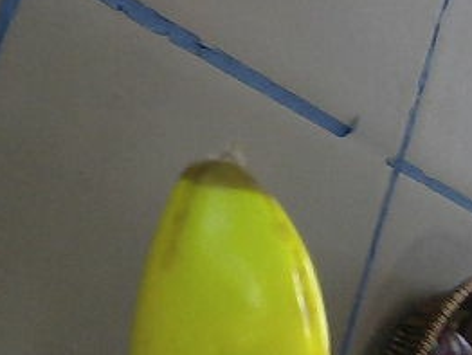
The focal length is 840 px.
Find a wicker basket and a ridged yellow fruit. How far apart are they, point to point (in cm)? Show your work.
Wicker basket: at (411, 341), depth ≈ 64.6 cm
Ridged yellow fruit: at (231, 345), depth ≈ 19.8 cm
Gap across the image ≈ 23.0 cm
Depth gap = 64.6 - 19.8 = 44.8 cm
Straight-line distance = √(gap across the image² + depth gap²) = √(23.0² + 44.8²) = 50.4 cm
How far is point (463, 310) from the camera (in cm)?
73.3
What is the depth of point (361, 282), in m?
0.631
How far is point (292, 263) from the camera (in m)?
0.216
